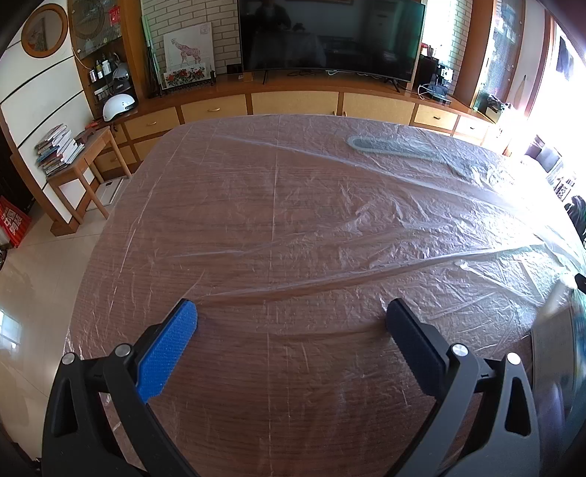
lens-to-point <174, 330> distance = 8.0cm
point-to-point distance point <260, 52>–point <386, 315> = 162.1cm
point <241, 278> camera distance = 11.9cm
